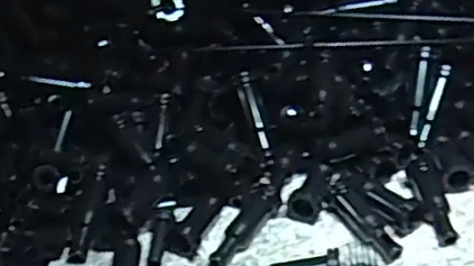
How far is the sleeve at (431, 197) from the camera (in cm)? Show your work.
Edge pixels: (413, 153), (455, 242)
Real size: about 6.8 cm
Size in the image = sqrt((455 - 413)^2 + (242 - 153)^2) = 98 px
Focal length: about 710 px
Distance = focal length * real size / size in the image = 710 * 6.8 / 98 = 49.3 cm
